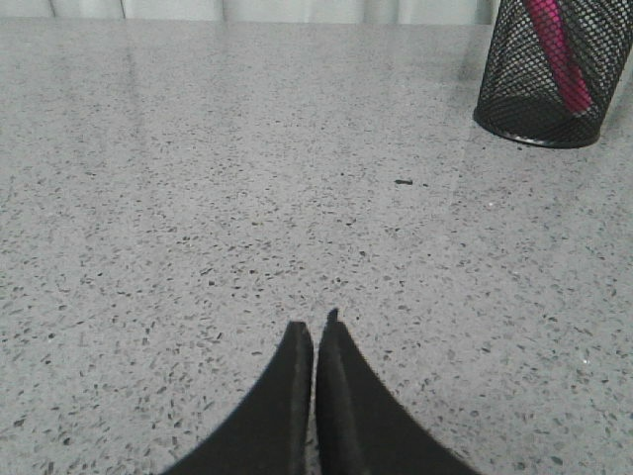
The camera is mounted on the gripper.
| point column 57, row 403/point column 54, row 322 closer to camera | point column 57, row 403 |
| depth reading for point column 134, row 314 (centimeters) | 18.1 |
| farther of point column 463, row 106 and point column 572, row 387 | point column 463, row 106 |
